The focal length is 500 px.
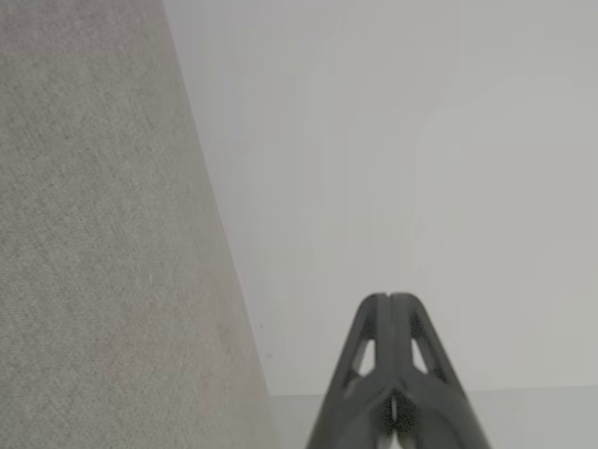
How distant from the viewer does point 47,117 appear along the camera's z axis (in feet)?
0.752

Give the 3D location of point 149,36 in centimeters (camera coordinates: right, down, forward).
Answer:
(-9.3, -11.9, 33.5)

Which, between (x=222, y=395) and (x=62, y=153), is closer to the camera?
(x=62, y=153)

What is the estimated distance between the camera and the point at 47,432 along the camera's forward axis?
218 millimetres

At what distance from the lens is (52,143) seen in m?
0.232

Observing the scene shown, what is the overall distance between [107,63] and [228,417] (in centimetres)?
28.5

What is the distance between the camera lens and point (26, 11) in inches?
8.69

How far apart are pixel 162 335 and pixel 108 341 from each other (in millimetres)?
56

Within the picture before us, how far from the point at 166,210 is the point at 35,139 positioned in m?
0.121

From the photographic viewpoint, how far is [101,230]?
0.261m

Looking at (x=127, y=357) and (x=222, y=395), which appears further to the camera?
(x=222, y=395)

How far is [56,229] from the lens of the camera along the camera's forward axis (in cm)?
23.0

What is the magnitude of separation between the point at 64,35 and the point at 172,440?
0.764 feet

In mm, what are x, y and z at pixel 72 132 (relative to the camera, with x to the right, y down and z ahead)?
(-102, -42, 246)

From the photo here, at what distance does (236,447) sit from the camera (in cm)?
44.3

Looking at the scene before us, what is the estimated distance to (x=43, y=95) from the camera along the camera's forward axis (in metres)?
0.228

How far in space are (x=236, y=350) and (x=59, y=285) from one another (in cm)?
25.5

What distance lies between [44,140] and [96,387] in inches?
4.48

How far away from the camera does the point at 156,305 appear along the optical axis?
31.2cm

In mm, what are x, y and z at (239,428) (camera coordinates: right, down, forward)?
(-52, 180, 453)
